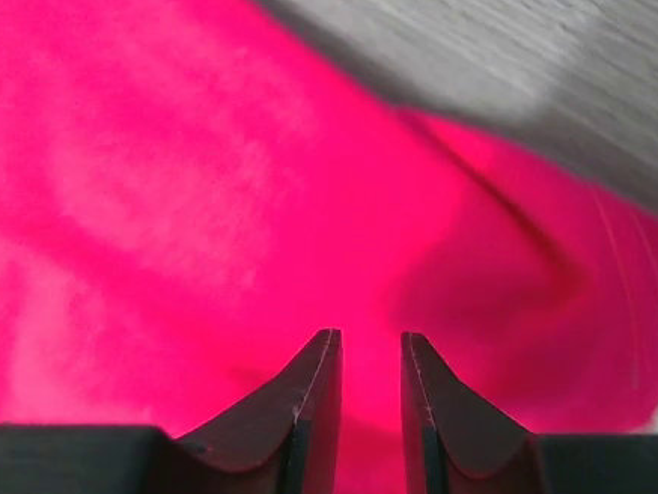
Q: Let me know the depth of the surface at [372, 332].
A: 17.6 centimeters
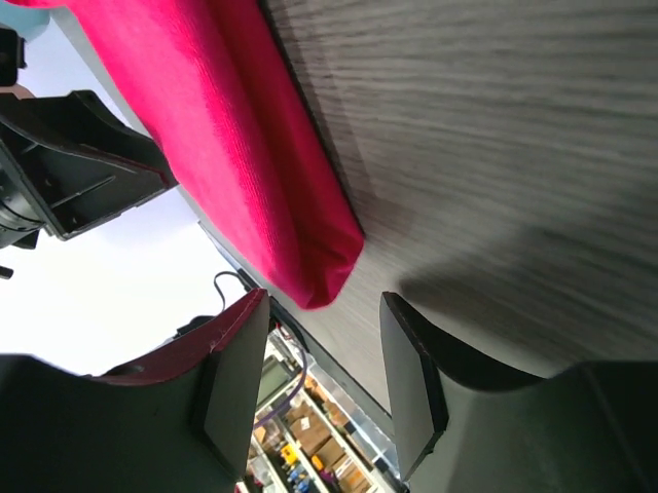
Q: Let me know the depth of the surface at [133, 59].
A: 15.8 centimeters
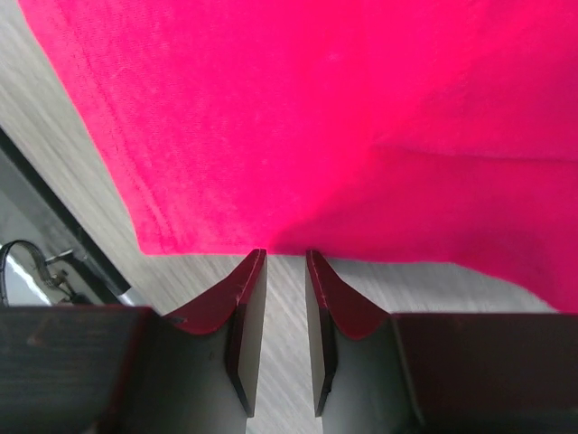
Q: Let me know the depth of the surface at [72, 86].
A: 15.3 centimeters
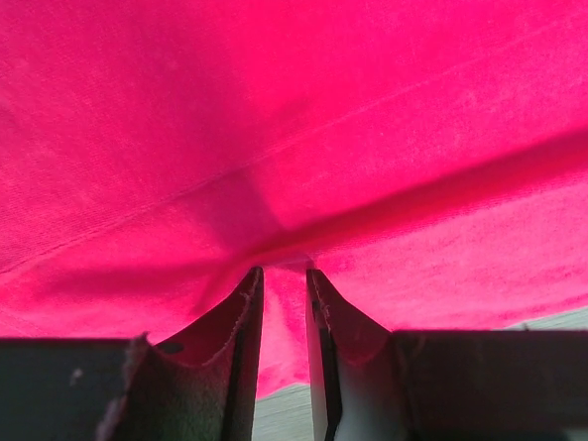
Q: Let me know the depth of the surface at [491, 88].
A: 10.7 centimeters
